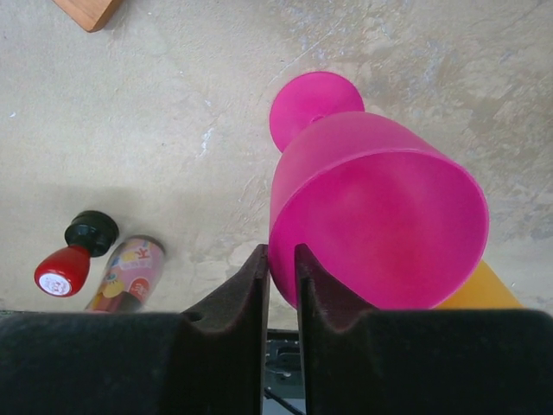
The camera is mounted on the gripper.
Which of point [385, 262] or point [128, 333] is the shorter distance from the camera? Point [128, 333].
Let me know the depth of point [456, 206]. Around 144 mm.
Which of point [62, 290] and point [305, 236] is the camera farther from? Point [62, 290].
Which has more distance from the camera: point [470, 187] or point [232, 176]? Point [232, 176].
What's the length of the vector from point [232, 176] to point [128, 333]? Around 267 mm.
